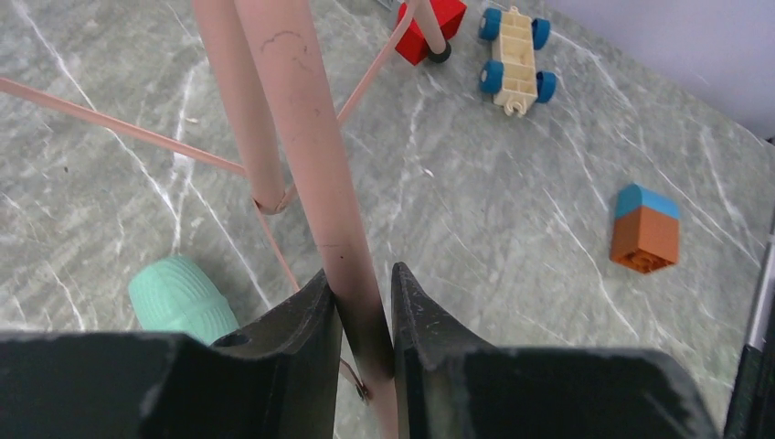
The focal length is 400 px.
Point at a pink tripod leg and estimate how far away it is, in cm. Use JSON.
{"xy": [281, 34], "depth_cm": 7.4}
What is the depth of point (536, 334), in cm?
28.3
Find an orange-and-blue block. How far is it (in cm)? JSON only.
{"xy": [647, 214], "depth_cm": 30.0}
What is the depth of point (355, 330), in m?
0.114
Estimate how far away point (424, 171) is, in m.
0.317
